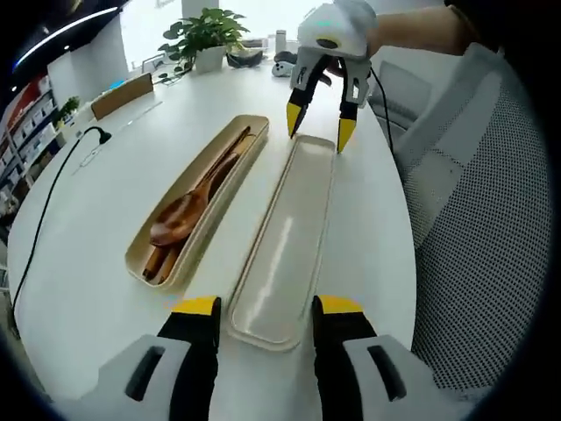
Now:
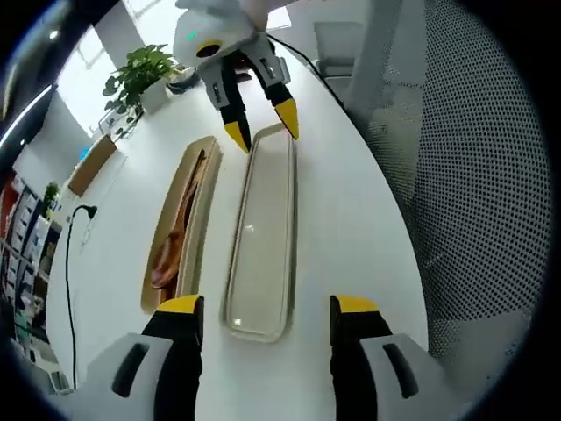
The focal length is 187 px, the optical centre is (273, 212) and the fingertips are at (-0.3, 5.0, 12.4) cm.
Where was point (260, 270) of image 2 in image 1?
[281, 269]
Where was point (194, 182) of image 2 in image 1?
[232, 153]
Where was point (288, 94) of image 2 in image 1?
[355, 116]
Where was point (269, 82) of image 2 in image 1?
[349, 98]
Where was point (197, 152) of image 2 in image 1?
[243, 126]
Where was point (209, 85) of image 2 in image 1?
[298, 66]
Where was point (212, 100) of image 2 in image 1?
[293, 79]
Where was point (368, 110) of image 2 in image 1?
[412, 162]
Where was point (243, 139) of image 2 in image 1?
[292, 130]
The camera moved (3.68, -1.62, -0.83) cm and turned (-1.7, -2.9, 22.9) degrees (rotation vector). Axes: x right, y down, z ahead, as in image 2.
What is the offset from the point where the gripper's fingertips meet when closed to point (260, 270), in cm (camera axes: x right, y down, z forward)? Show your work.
Same point in image 1: (281, 269)
Lens distortion: small
Corrected for the turn = (281, 269) rotated by (1.7, 2.9, -22.9) degrees = (311, 254)
Disparity in x = 311 - 260 = 51 px
Pixels from centre = 311 - 273 = 38 px
Depth = (focal length * move right - pixels from centre * move ahead) / disparity = (187 * 3.68 - 38 * (-0.83)) / 51 = (688.16 - (-31.54)) / 51 = 719.7 / 51 = 14.1 cm
Right of the camera: about -1.0 cm
Down from the camera: about 4.6 cm
From the fingertips = (right, down, depth) - fingertips = (-1.0, 4.6, 14.1) - (-0.3, 5.0, 12.4) = (-0.7, -0.4, 1.7) cm
Would closing now pinch that exact spot? no
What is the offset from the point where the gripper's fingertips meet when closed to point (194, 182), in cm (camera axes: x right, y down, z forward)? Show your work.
Same point in image 1: (232, 153)
Lens distortion: too large to triangulate
Estimated depth: about 21.2 cm
Right of the camera: about -9.6 cm
Down from the camera: about -3.6 cm
From the fingertips = (right, down, depth) - fingertips = (-9.6, -3.6, 21.2) - (-0.3, 5.0, 12.4) = (-9.3, -8.6, 8.8) cm
Would closing now pinch that exact spot? no
